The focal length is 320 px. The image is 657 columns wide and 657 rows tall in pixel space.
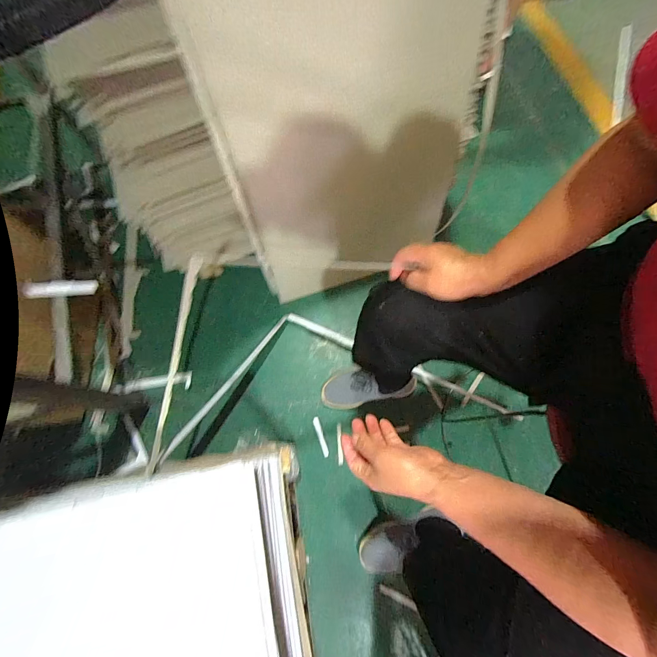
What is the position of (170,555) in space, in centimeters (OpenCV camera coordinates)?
(-46.7, 66.9, 92.9)

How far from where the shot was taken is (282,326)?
88.2 centimetres

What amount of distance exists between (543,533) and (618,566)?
0.05 m

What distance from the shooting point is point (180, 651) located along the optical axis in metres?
0.73

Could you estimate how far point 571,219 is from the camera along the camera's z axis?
0.31 meters

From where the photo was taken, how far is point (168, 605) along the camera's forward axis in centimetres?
82.1

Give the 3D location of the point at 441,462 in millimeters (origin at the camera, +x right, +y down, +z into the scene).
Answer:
(125, 148, 349)

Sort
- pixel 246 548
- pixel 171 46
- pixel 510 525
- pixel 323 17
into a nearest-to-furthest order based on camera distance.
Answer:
1. pixel 510 525
2. pixel 171 46
3. pixel 323 17
4. pixel 246 548

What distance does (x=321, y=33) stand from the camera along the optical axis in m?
0.50

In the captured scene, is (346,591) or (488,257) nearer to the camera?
(488,257)

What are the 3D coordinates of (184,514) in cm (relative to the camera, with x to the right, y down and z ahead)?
(-47.9, 61.8, 104.9)

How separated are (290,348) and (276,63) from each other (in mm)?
612

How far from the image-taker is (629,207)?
298mm

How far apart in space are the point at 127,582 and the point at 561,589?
1.06m

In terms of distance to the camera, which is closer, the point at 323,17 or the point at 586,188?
the point at 586,188

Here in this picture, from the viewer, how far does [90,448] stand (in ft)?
2.44

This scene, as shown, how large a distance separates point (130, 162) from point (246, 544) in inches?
40.75

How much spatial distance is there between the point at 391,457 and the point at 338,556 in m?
0.55

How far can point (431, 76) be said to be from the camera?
641mm

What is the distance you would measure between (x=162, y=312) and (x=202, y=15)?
29.20 inches

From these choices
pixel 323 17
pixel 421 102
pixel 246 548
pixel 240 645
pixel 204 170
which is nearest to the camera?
pixel 323 17

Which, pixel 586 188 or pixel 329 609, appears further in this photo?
pixel 329 609

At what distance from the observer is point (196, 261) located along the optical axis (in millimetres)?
754
